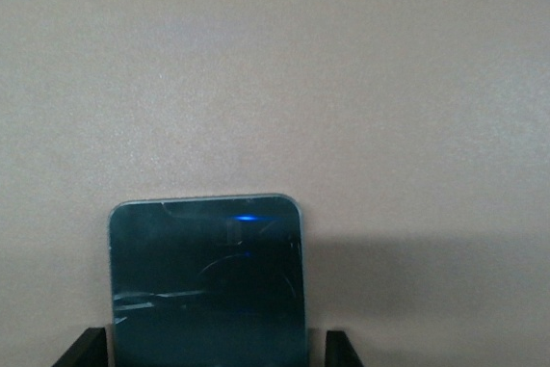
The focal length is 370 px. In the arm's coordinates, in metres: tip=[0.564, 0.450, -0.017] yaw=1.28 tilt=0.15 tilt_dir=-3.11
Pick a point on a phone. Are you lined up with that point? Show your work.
Phone: at (210, 339)
Spot straight below the gripper: (219, 339)
Offset right in the image ≈ -0.001 m
Offset up in the image ≈ 0.008 m
Image right, in the arm's axes = (cos(yaw), sin(yaw)) = (cos(1.28), sin(1.28)) = (0.287, 0.958)
Image up, in the arm's axes = (-sin(yaw), cos(yaw)) = (-0.958, 0.287)
Move = offset right * image right + offset up * image up = -0.001 * (0.287, 0.958) + 0.008 * (-0.958, 0.287) = (-0.008, 0.001) m
New position = tip + move = (0.564, 0.450) + (-0.008, 0.001) = (0.556, 0.451) m
Distance to move = sqrt((-0.008)^2 + 0.001^2) = 0.008 m
Lined up (within 0.02 m)? 0.008 < 0.02, so yes
